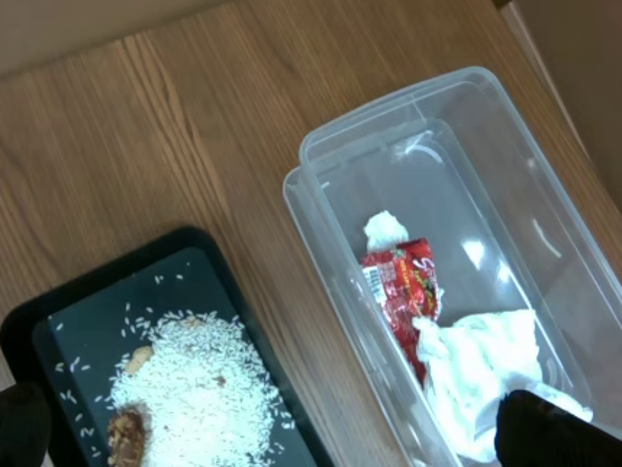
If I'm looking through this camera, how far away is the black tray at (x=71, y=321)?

About 0.386 meters.

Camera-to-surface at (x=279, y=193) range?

About 0.457 meters.

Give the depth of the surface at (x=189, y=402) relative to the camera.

About 0.392 meters.

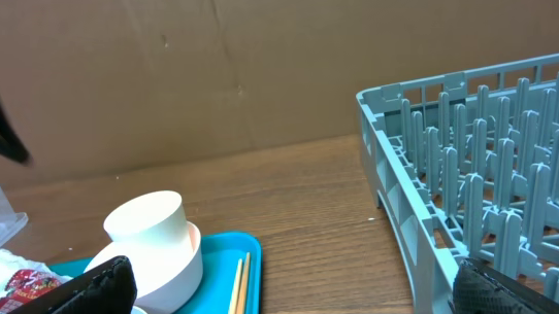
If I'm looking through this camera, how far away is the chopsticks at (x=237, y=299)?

About 0.308 meters.

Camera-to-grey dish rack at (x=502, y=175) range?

About 0.320 meters.

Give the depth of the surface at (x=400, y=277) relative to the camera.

About 0.313 meters.

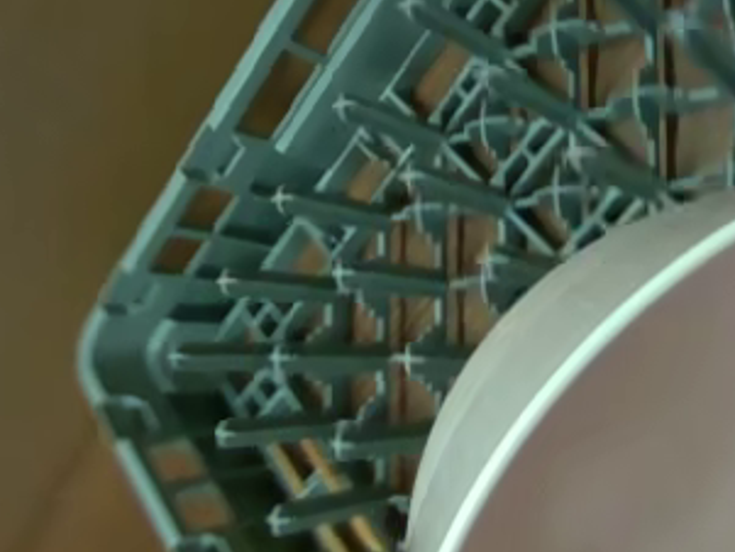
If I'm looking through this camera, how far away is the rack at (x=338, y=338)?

About 0.455 meters.

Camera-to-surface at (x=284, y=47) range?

About 0.382 meters.

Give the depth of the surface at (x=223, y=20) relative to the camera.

About 0.443 meters.

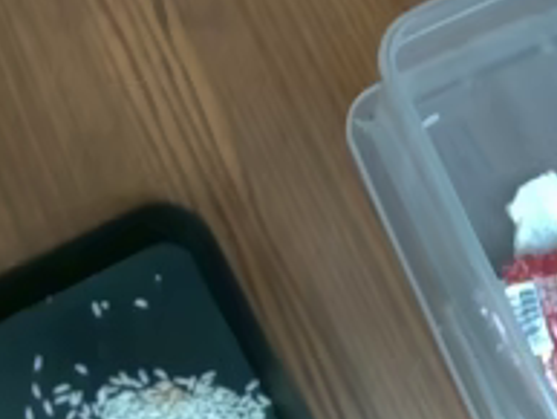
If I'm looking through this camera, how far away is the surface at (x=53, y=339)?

About 0.421 meters.

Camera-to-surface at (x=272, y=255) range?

About 0.440 meters.

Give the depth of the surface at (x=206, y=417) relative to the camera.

About 0.418 meters.

